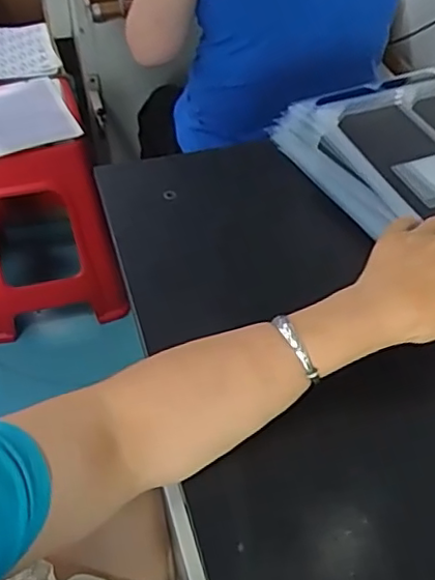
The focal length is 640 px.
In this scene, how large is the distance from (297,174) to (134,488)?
1.226 ft

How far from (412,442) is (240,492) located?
0.13 meters

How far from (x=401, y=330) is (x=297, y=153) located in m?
0.28

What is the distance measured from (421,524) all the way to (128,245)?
0.36 meters

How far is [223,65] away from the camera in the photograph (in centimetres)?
92.3

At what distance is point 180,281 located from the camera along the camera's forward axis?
60.8 cm

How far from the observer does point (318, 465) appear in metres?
0.46

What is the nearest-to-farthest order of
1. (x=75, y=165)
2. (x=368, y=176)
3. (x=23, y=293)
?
(x=368, y=176) → (x=75, y=165) → (x=23, y=293)

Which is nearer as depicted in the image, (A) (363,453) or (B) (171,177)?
(A) (363,453)

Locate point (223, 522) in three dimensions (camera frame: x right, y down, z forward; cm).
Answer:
(0.4, 15.7, 42.8)

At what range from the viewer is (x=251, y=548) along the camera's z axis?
0.42 m

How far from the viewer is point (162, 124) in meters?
1.30

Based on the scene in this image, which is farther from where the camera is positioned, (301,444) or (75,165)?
(75,165)

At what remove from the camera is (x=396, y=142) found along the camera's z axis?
2.163ft

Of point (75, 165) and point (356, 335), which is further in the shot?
point (75, 165)

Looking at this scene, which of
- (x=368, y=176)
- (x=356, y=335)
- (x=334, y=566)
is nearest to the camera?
(x=334, y=566)

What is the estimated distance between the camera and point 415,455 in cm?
47.0

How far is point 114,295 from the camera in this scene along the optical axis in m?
1.49

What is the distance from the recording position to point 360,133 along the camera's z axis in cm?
66.8

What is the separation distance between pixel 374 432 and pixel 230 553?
141 millimetres

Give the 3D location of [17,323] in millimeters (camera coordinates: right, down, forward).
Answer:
(-481, 81, 1525)

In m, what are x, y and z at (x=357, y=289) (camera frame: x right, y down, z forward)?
(0.105, 0.000, 0.489)

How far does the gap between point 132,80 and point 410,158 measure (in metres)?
0.94
